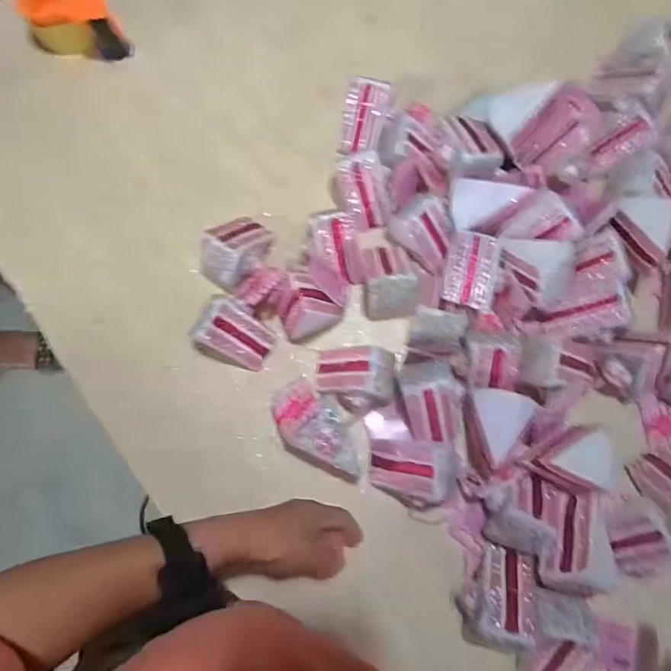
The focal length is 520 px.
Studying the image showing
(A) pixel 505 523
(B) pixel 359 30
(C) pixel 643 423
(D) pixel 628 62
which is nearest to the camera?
(A) pixel 505 523

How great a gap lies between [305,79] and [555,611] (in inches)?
28.17

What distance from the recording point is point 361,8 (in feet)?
2.43

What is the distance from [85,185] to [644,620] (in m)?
0.85

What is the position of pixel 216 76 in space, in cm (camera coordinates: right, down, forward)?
(-16.7, -36.3, 72.3)

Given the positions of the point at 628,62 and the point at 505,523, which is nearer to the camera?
the point at 505,523

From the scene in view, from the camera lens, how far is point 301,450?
1.788ft

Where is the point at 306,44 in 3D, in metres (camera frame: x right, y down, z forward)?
(-0.040, -0.411, 0.728)

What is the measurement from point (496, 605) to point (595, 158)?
1.793ft

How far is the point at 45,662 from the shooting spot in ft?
1.14

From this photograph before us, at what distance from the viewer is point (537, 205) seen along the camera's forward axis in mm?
572

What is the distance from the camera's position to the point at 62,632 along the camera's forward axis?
356 millimetres

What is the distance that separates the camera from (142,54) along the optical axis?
72.1 cm

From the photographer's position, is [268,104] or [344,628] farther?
[268,104]

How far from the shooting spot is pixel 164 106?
71.0 centimetres

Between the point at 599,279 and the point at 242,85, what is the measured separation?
20.97 inches

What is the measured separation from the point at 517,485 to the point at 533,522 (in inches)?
1.77

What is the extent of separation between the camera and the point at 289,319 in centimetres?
61.3

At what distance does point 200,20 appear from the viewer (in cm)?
74.3

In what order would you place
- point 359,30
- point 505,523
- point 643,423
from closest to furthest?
point 505,523, point 643,423, point 359,30

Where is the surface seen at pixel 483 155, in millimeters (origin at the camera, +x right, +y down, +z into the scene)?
(173, -211, 601)

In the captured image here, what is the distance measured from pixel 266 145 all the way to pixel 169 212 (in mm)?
159

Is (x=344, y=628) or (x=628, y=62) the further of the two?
(x=628, y=62)
